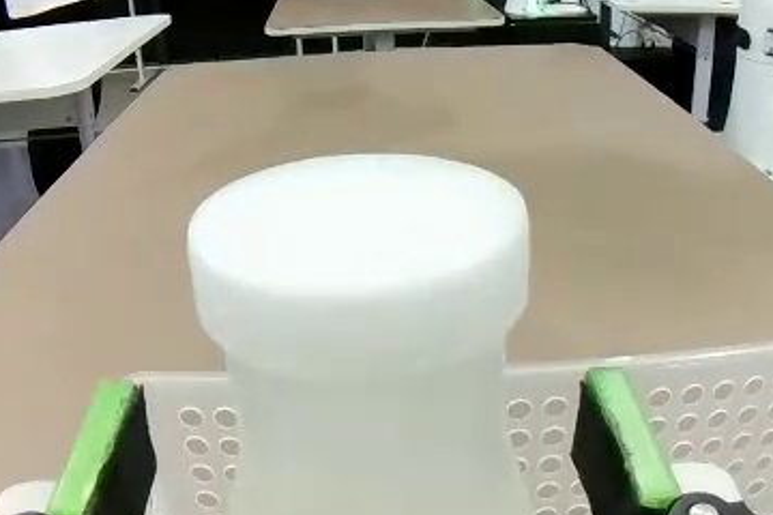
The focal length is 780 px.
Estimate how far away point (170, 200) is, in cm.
58.2
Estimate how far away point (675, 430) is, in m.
0.242
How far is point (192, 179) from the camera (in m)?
0.619
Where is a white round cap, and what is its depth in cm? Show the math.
Position in the image: (357, 262)
Opposite edges: (192, 265), (527, 265)
Apparent span = 527 − 192 = 335 px
Physical span ≈ 4.9 cm
Distance from the camera = focal length × physical span / apparent span = 780 × 4.9 / 335 = 11.4 cm
